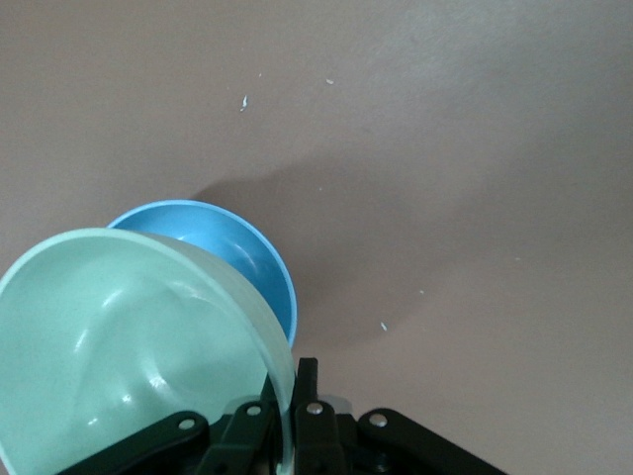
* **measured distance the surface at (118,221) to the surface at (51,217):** 10 centimetres
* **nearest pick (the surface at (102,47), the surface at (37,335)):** the surface at (37,335)
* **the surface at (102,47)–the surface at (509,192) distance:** 29 centimetres
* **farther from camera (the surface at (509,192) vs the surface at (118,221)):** the surface at (509,192)
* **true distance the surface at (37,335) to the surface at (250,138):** 16 centimetres
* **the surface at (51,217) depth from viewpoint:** 27 centimetres
